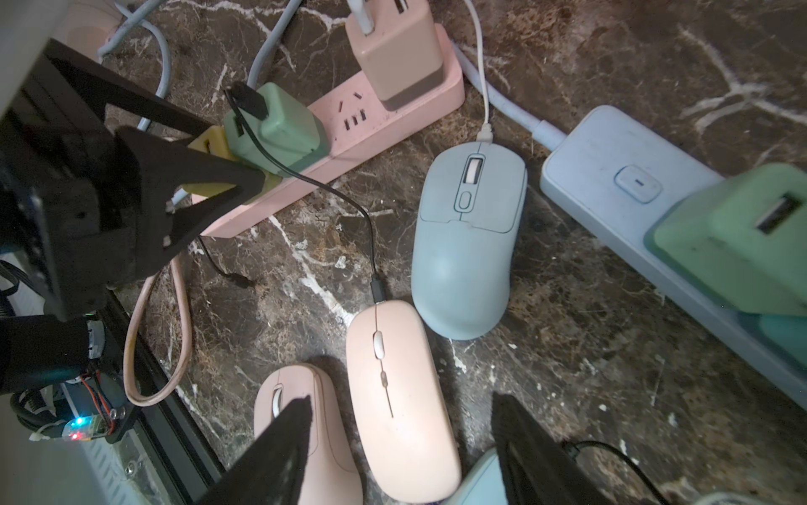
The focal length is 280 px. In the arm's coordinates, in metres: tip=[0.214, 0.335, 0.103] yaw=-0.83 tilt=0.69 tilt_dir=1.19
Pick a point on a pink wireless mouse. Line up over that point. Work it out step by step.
Pink wireless mouse: at (402, 393)
Where the gripper would land: (451, 357)
Gap right in the picture ≈ -0.024 m
Gap up in the picture ≈ -0.016 m
Picture right, in the arm's axes = (cos(yaw), sin(yaw)) = (cos(-0.83), sin(-0.83)) = (0.675, -0.738)
Picture up, in the arm's axes = (-sin(yaw), cos(yaw)) = (0.738, 0.675)
Move = gap right * picture right + gap up * picture up = -0.024 * (0.675, -0.738) + (-0.016) * (0.738, 0.675) = (-0.028, 0.007) m
Target = tip + move = (0.214, 0.335) + (-0.028, 0.007) = (0.186, 0.342) m
Length of the move = sqrt((-0.028)^2 + 0.007^2) = 0.029 m
Already lined up (within 0.02 m)? 0.029 >= 0.02, so no
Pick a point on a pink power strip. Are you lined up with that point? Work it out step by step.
Pink power strip: at (393, 118)
Where the gripper would land: (451, 357)
Gap right in the picture ≈ -0.030 m
Gap up in the picture ≈ 0.140 m
Picture right, in the arm's axes = (cos(yaw), sin(yaw)) = (cos(-0.83), sin(-0.83)) = (0.675, -0.738)
Picture up, in the arm's axes = (-sin(yaw), cos(yaw)) = (0.738, 0.675)
Move = gap right * picture right + gap up * picture up = -0.030 * (0.675, -0.738) + 0.140 * (0.738, 0.675) = (0.083, 0.117) m
Target = tip + move = (0.214, 0.335) + (0.083, 0.117) = (0.297, 0.452) m
Length of the move = sqrt(0.083^2 + 0.117^2) = 0.143 m
Lined up (within 0.02 m)? 0.143 >= 0.02, so no
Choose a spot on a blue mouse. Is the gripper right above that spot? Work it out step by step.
Blue mouse: at (470, 245)
Where the gripper would land: (451, 357)
Gap right in the picture ≈ 0.017 m
Gap up in the picture ≈ 0.060 m
Picture right, in the arm's axes = (cos(yaw), sin(yaw)) = (cos(-0.83), sin(-0.83)) = (0.675, -0.738)
Picture up, in the arm's axes = (-sin(yaw), cos(yaw)) = (0.738, 0.675)
Move = gap right * picture right + gap up * picture up = 0.017 * (0.675, -0.738) + 0.060 * (0.738, 0.675) = (0.056, 0.028) m
Target = tip + move = (0.214, 0.335) + (0.056, 0.028) = (0.270, 0.363) m
Length of the move = sqrt(0.056^2 + 0.028^2) = 0.063 m
Lined up (within 0.02 m)? 0.063 >= 0.02, so no
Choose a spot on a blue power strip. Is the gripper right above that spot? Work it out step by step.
Blue power strip: at (611, 184)
Where the gripper would land: (451, 357)
Gap right in the picture ≈ 0.084 m
Gap up in the picture ≈ 0.086 m
Picture right, in the arm's axes = (cos(yaw), sin(yaw)) = (cos(-0.83), sin(-0.83)) = (0.675, -0.738)
Picture up, in the arm's axes = (-sin(yaw), cos(yaw)) = (0.738, 0.675)
Move = gap right * picture right + gap up * picture up = 0.084 * (0.675, -0.738) + 0.086 * (0.738, 0.675) = (0.120, -0.004) m
Target = tip + move = (0.214, 0.335) + (0.120, -0.004) = (0.334, 0.331) m
Length of the move = sqrt(0.120^2 + (-0.004)^2) = 0.120 m
Lined up (within 0.02 m)? 0.120 >= 0.02, so no
